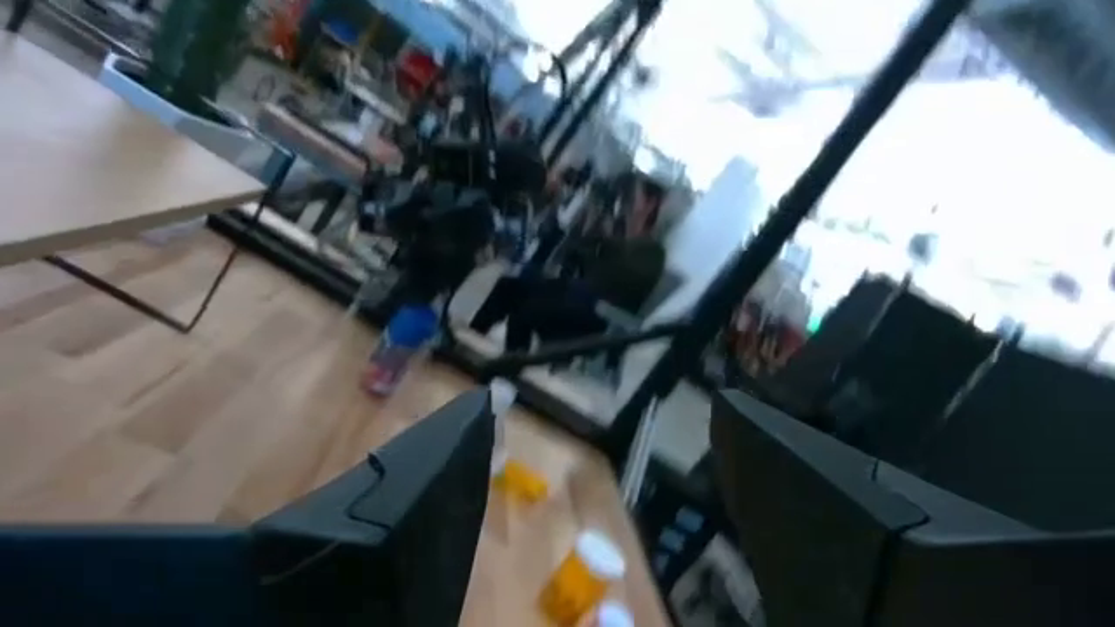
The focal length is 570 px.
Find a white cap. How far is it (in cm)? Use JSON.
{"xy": [598, 551], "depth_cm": 45.3}
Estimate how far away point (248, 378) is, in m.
0.47
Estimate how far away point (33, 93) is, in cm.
33.2
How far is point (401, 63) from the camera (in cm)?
408.2
